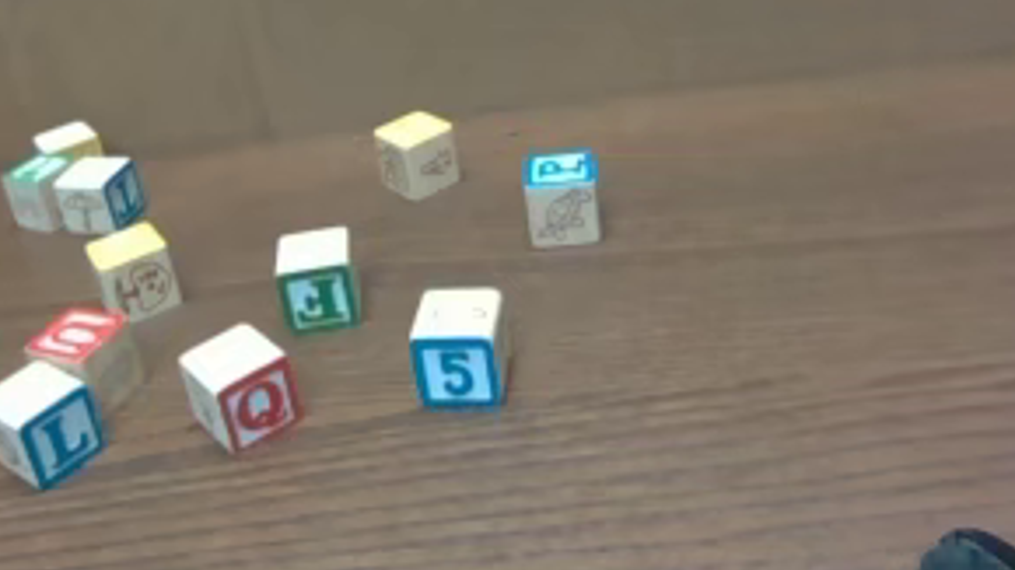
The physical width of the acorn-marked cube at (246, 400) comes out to 3.7 centimetres.
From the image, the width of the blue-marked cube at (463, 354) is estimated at 3.3 centimetres.
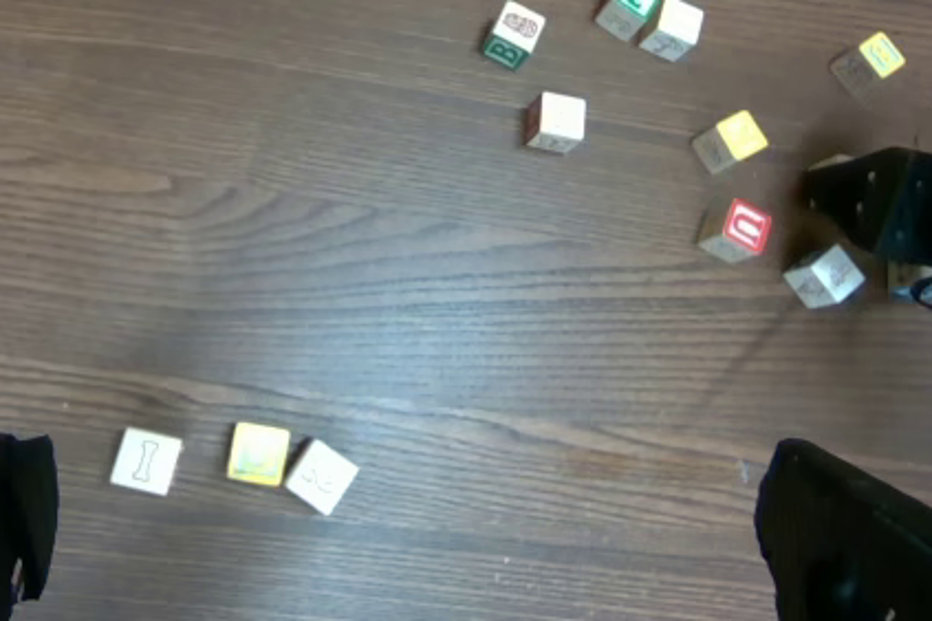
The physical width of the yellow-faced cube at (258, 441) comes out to 2.9 centimetres.
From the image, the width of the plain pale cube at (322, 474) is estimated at 3.0 centimetres.
